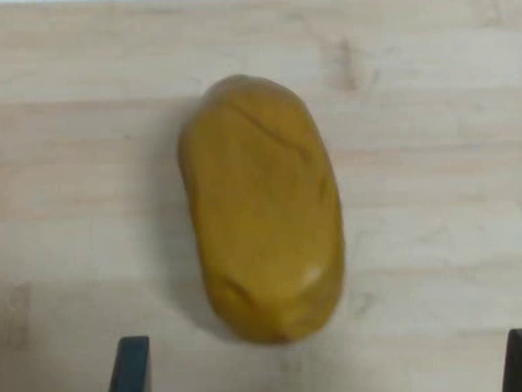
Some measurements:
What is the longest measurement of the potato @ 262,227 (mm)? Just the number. 91
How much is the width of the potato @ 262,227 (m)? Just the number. 0.047
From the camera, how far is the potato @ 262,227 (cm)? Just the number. 24.7
